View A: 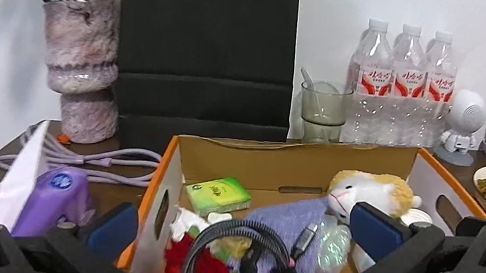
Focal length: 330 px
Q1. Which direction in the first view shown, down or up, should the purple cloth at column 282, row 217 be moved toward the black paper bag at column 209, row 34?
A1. up

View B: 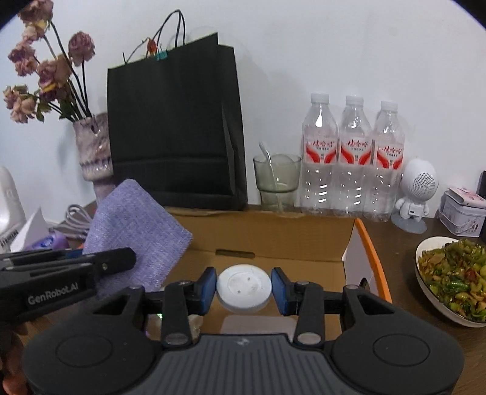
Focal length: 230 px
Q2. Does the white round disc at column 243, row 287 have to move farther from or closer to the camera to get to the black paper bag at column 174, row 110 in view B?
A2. farther

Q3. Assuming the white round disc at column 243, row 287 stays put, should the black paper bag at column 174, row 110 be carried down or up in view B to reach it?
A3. down

